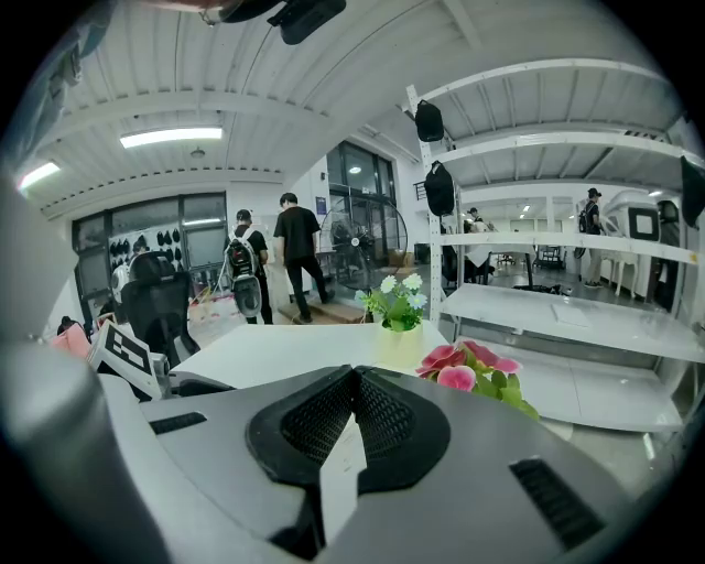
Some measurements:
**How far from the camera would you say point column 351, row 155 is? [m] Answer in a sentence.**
Point column 351, row 155 sits about 4.66 meters away.

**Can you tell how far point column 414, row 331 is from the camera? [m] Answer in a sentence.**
I'd say 0.32 meters.

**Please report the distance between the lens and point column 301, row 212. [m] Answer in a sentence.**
Its depth is about 1.92 meters.

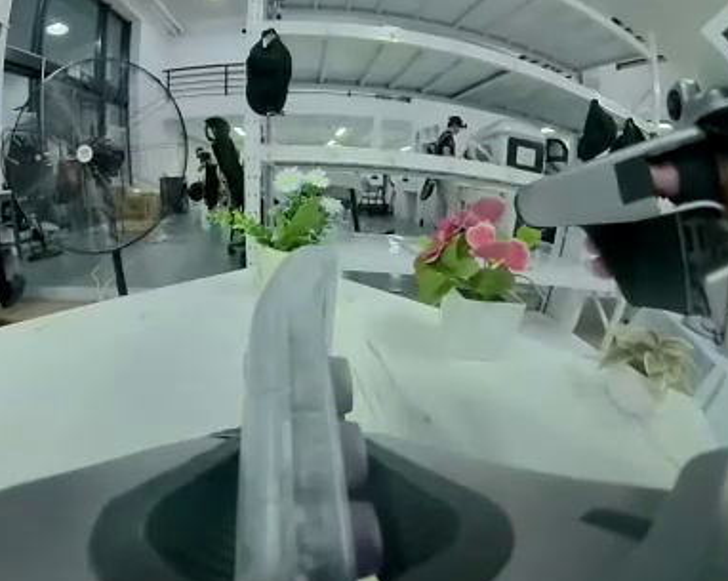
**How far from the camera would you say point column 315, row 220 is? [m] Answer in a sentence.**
Point column 315, row 220 sits about 0.36 meters away.

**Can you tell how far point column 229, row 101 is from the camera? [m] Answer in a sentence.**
I'd say 5.04 meters.

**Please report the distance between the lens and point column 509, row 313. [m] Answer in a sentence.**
Its depth is about 0.27 meters.

